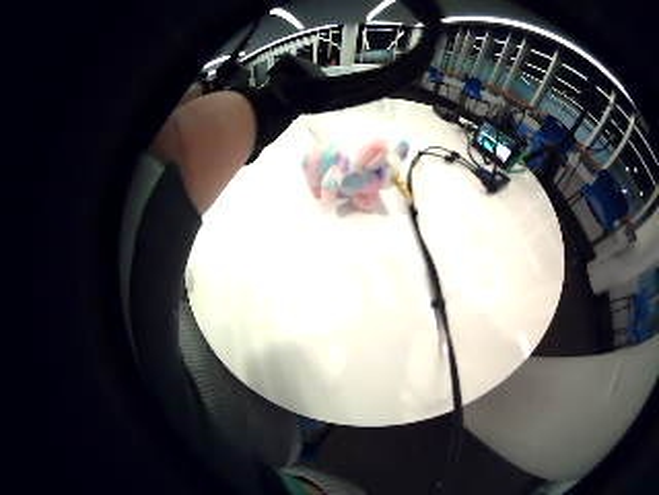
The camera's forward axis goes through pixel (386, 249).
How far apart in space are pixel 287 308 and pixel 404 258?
16.9cm

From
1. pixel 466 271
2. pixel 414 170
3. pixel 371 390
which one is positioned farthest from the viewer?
pixel 414 170

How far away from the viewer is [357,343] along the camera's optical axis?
0.177 metres

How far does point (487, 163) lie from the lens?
0.352 meters

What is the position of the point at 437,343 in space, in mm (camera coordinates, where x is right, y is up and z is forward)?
(63, -115, 180)

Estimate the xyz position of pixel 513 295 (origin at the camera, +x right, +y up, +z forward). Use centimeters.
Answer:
(19.9, -7.3, 20.8)

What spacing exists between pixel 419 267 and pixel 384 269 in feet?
0.151

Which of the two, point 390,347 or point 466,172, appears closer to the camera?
point 390,347

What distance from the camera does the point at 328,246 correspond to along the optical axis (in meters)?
0.223

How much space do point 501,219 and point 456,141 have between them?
280 mm

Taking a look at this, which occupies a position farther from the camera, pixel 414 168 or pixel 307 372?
pixel 414 168

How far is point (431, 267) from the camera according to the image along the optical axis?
0.210m

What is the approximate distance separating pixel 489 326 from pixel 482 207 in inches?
8.35

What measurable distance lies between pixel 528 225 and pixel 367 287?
0.352 m

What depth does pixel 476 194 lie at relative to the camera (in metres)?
0.293

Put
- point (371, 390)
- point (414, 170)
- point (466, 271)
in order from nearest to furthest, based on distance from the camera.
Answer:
point (371, 390) → point (466, 271) → point (414, 170)

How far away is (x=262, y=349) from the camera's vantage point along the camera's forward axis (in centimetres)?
16.0

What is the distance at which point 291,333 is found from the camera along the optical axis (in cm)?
17.5

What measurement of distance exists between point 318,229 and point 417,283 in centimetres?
15.7

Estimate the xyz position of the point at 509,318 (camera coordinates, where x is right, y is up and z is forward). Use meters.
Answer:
(0.183, -0.102, 0.193)

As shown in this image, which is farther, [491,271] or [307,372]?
[491,271]

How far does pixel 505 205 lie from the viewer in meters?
0.293

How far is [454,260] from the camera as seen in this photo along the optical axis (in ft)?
0.747
